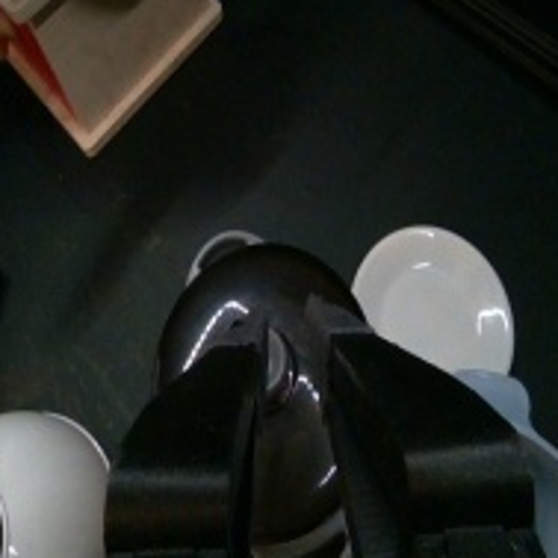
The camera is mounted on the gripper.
Q1. Estimate how far from the lens pixel (521, 535) is. (in centimetres)
A1. Roughly 7.3 centimeters from the viewpoint.

Q2. Determine the distance from the white plate at pixel (438, 290) to pixel (119, 172). (in centimetres)
A2. Straight line: 22.4 centimeters.

Q3. Can you tell how far the white plate at pixel (438, 290) is from the camera? (in centimetres)
A3. It's roughly 27.8 centimeters from the lens.

Q4. In three-dimensional space, how far apart are pixel (488, 293) and pixel (521, 535)? (in centimetres)
A4. approx 21.8 centimeters

Q5. Can you tell me which is farther away, pixel (435, 500) or pixel (358, 231)?
A5. My answer is pixel (358, 231).

